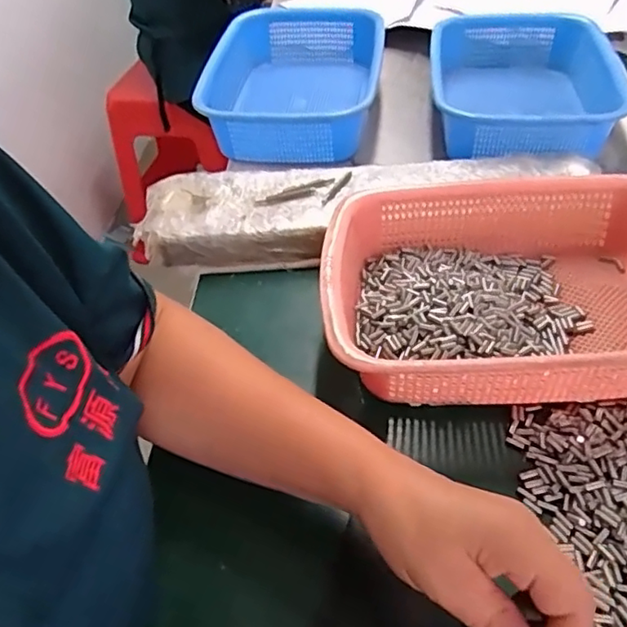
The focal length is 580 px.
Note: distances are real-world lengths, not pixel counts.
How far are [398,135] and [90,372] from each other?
586mm

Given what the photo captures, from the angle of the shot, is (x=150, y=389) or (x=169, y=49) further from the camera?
(x=169, y=49)

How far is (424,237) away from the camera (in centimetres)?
54.9

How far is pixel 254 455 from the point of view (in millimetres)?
340

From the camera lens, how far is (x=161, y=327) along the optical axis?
0.381 metres

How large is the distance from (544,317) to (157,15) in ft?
3.632

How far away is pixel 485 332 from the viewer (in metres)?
0.453

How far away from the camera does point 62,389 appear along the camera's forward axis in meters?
0.255

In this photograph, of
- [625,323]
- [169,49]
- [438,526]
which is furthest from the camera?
[169,49]

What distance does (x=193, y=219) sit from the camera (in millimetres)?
568

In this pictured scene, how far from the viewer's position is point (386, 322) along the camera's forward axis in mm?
472

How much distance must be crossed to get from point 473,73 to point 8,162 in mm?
707

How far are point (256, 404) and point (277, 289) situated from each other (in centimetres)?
21.2

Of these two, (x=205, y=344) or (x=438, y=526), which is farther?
(x=205, y=344)

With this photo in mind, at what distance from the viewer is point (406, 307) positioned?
0.473 meters

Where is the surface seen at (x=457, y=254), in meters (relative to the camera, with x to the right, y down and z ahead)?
(0.133, -0.054, 0.542)

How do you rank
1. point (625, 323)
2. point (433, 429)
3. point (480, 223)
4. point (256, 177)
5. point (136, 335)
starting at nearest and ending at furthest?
point (136, 335) < point (433, 429) < point (625, 323) < point (480, 223) < point (256, 177)

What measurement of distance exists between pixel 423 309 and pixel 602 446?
0.532 feet

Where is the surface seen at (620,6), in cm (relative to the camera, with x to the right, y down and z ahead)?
(44.3, -44.0, 86.4)

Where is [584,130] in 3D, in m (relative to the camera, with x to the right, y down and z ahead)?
(0.276, -0.186, 0.605)

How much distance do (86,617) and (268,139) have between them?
537 millimetres

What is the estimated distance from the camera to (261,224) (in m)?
0.561

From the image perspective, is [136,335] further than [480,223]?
No
